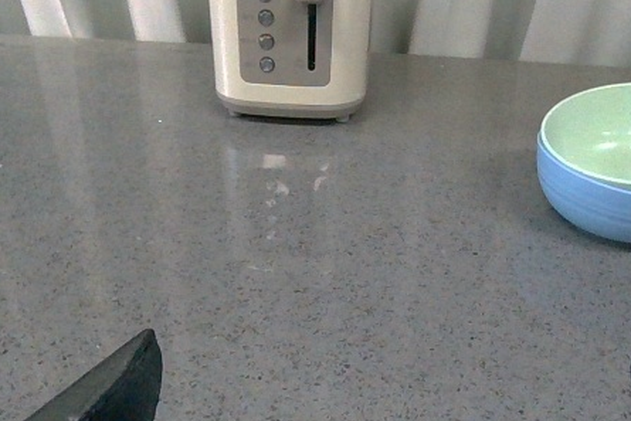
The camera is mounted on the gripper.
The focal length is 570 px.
So how far away from us is the blue bowl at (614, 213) in this picture? Answer: about 36.9 cm
Could you work out how far sideways the hand has to go to line up with the blue bowl? Answer: 17.2 cm to the right
